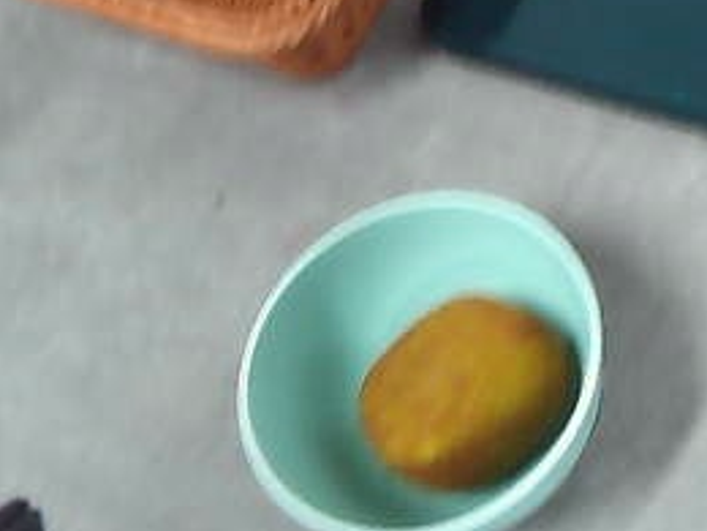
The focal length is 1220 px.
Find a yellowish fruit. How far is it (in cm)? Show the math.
Position in the image: (469, 388)
Edges: (392, 471), (544, 319)
Apparent span = √((544 − 392)² + (471 − 319)²) = 215 px
Real span ≈ 7.1 cm
Depth = focal length × real span / apparent span = 1220 × 7.1 / 215 = 40.3 cm
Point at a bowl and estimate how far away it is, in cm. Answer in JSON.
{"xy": [316, 330], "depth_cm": 43.9}
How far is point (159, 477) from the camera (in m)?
0.456
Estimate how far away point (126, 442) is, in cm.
46.7
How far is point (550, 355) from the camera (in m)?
0.404
